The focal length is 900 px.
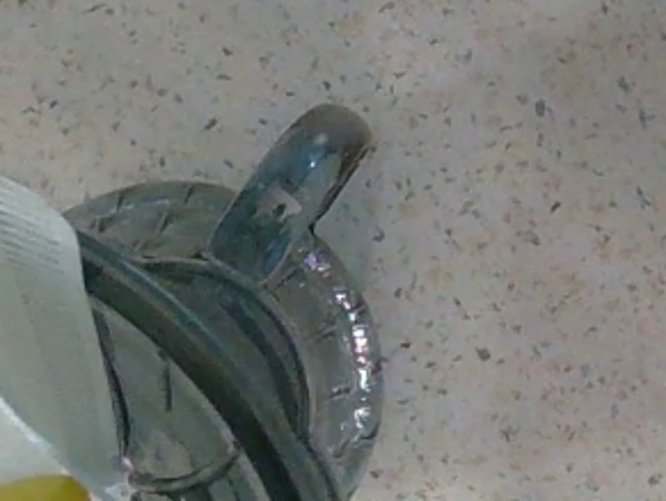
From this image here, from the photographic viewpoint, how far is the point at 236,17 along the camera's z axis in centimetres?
26.3

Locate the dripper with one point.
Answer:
(262,387)

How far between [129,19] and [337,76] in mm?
63

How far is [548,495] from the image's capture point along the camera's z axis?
26.4 centimetres

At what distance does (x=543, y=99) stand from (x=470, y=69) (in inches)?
0.93

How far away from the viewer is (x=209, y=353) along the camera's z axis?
0.330ft

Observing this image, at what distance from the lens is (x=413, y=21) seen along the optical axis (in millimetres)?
262

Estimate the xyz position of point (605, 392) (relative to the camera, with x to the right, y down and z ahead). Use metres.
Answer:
(0.080, 0.042, 0.263)

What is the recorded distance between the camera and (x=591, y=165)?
0.26m

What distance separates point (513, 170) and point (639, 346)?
0.06 metres

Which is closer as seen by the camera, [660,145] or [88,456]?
[88,456]

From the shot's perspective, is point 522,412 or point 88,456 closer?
point 88,456

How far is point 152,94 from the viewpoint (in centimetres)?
26.4

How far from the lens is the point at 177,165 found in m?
0.26

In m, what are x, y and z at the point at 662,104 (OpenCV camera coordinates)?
(0.099, -0.044, 0.260)

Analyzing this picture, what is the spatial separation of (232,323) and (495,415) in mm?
120

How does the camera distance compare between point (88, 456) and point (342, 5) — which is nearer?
point (88, 456)

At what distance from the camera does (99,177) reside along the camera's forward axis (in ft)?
0.87
